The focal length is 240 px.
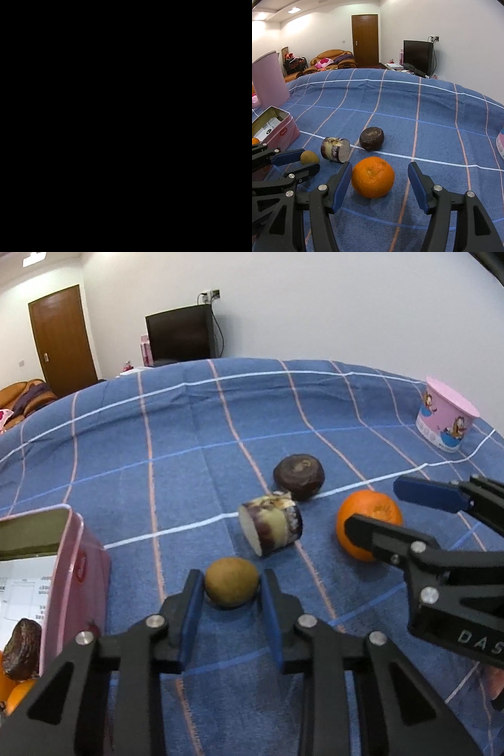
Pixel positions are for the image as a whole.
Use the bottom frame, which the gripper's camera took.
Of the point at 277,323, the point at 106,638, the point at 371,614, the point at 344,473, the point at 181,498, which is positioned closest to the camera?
the point at 106,638

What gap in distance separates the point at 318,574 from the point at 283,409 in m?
0.200

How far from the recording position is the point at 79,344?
2430 mm

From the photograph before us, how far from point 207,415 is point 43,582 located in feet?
0.730

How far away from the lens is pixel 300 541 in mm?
151

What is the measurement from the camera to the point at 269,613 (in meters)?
0.088

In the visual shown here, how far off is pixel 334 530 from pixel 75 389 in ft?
14.649

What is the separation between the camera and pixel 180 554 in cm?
14.1

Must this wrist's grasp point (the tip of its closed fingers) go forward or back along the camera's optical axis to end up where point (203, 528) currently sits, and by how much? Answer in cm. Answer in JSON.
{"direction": "forward", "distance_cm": 2.7}

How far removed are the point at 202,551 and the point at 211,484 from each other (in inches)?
2.48

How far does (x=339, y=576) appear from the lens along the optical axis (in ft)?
0.438

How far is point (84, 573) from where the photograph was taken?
0.316 feet

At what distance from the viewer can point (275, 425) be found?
0.831 ft

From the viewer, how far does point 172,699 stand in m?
0.080

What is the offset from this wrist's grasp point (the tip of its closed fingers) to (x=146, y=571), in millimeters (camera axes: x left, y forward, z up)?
(53, 3, 1)

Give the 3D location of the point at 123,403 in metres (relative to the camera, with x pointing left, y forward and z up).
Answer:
(0.141, 0.222, 0.116)

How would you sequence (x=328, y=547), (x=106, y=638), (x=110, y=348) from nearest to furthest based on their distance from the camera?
(x=106, y=638) < (x=328, y=547) < (x=110, y=348)

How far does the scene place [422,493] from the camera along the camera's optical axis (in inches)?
5.18

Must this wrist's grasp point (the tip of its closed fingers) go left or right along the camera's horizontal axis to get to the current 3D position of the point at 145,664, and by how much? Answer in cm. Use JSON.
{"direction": "left", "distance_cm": 1.9}

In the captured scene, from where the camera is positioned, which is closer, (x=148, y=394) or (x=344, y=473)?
(x=344, y=473)

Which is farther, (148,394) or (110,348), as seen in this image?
(110,348)

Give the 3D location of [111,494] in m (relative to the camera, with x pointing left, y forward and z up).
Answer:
(0.119, 0.176, 0.009)

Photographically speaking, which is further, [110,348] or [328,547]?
[110,348]

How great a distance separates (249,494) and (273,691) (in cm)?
13.5

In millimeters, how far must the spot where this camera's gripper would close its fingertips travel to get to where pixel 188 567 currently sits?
27

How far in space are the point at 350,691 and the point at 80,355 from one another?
14.941 feet

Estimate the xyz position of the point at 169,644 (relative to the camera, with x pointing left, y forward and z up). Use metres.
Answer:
(0.027, 0.066, -0.047)
